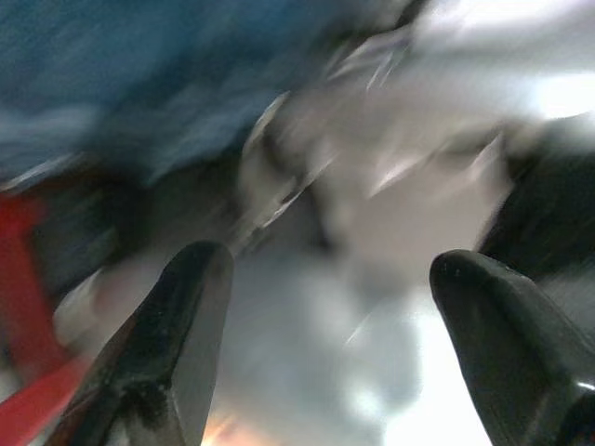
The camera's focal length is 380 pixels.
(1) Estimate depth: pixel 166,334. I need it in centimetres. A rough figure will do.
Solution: Around 6 cm.
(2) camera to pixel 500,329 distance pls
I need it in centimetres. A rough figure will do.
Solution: Somewhere near 7 cm.
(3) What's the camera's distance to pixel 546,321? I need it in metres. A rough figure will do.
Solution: I'd estimate 0.06 m.
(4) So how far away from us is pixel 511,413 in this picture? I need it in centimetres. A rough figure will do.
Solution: Approximately 7 cm.
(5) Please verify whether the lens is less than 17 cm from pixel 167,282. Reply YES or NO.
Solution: YES
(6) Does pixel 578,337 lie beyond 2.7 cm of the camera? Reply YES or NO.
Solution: YES
